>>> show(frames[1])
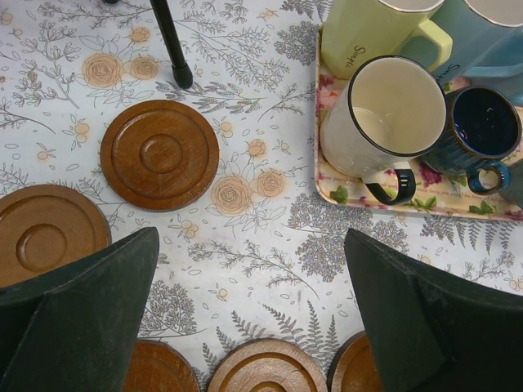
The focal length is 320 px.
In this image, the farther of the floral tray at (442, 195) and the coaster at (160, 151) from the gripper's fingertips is the floral tray.
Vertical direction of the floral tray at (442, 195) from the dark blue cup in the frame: down
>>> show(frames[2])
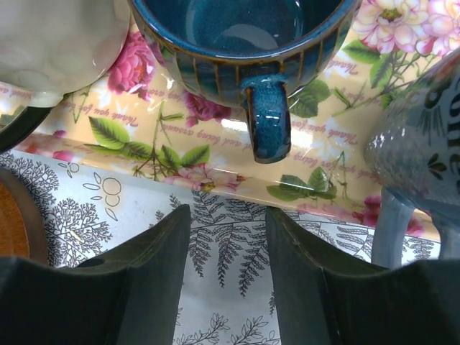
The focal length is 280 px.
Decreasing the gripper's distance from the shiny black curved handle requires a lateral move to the left.
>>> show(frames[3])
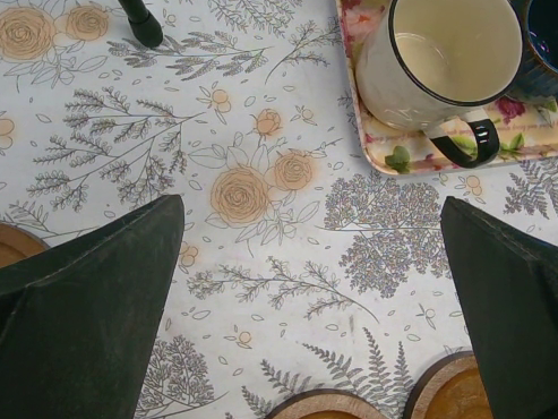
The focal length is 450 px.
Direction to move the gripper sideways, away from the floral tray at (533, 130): left.
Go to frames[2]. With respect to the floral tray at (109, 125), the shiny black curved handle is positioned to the left in the frame.
